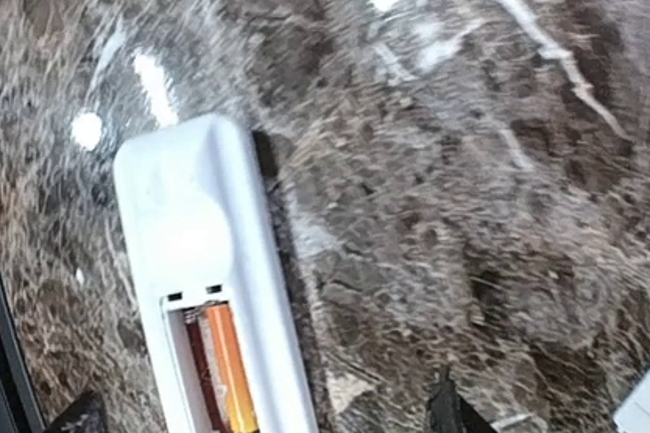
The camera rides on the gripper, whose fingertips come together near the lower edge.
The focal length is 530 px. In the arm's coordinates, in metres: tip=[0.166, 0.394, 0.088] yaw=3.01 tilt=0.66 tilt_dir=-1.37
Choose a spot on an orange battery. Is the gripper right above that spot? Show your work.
Orange battery: at (239, 404)
Where the gripper would land: (325, 345)
Error right in the picture ≈ -0.024 m
Error up in the picture ≈ -0.016 m
Picture right, in the arm's axes = (cos(yaw), sin(yaw)) = (cos(3.01), sin(3.01)) = (-0.991, 0.131)
Picture up, in the arm's axes = (-sin(yaw), cos(yaw)) = (-0.131, -0.991)
Move = error right * picture right + error up * picture up = -0.024 * (-0.991, 0.131) + (-0.016) * (-0.131, -0.991) = (0.026, 0.013) m
Target = tip + move = (0.166, 0.394) + (0.026, 0.013) = (0.192, 0.407) m
Distance to move = sqrt(0.026^2 + 0.013^2) = 0.029 m
Lined up (within 0.02 m)? 0.029 >= 0.02, so no
